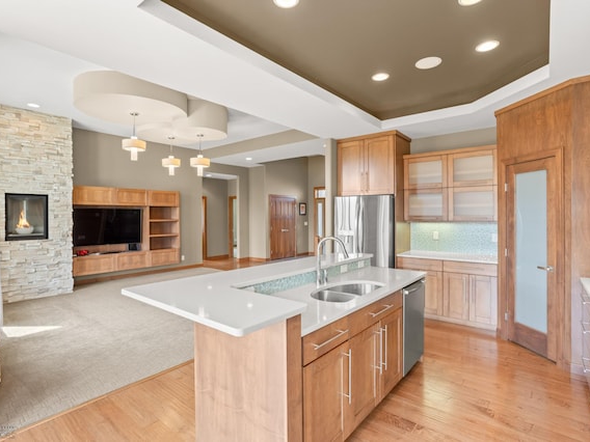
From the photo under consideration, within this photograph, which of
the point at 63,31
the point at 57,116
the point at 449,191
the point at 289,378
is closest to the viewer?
the point at 289,378

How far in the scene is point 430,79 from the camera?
3549 millimetres

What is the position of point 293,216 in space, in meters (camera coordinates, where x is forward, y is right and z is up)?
(10.34, -0.06, 0.15)

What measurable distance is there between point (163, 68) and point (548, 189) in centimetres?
367

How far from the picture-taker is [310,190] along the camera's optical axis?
1079cm

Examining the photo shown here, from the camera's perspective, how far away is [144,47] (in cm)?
229

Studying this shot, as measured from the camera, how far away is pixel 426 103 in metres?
4.24

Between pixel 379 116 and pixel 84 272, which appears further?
pixel 84 272

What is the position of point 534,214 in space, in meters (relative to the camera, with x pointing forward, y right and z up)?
(3.39, 2.44, 0.07)

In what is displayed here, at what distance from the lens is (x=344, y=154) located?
530 centimetres

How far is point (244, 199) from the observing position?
9908 mm

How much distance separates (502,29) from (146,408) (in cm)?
395

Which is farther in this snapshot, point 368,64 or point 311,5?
point 368,64

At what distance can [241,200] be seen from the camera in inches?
387

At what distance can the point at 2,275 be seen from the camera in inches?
200

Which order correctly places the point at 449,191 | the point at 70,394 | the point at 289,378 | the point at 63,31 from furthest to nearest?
the point at 449,191 → the point at 70,394 → the point at 63,31 → the point at 289,378

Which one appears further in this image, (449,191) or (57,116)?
(57,116)

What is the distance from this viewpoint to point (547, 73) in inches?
115

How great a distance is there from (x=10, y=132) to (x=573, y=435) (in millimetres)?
7602

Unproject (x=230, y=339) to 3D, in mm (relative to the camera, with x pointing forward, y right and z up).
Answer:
(1670, -335, -612)

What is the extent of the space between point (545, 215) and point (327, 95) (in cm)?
249

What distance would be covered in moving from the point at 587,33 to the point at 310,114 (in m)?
2.47

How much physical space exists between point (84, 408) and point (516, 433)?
298 cm
